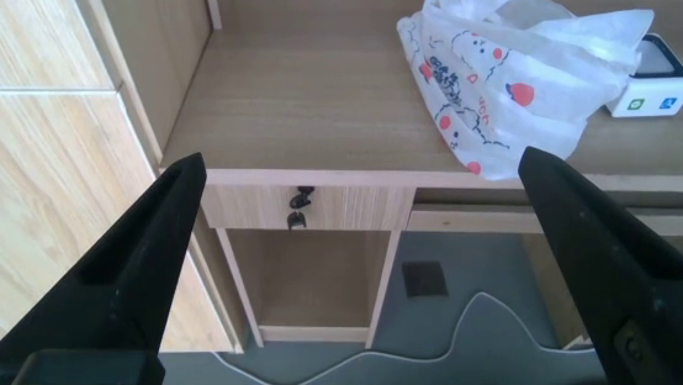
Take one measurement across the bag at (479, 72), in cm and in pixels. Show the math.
True size ≈ 23.7 cm
Edges: (406, 54), (604, 103)
Size in the image = sqrt((604 - 406)^2 + (103 - 54)^2) = 204 px
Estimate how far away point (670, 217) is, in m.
0.560
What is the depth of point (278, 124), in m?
0.517
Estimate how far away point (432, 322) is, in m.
1.041
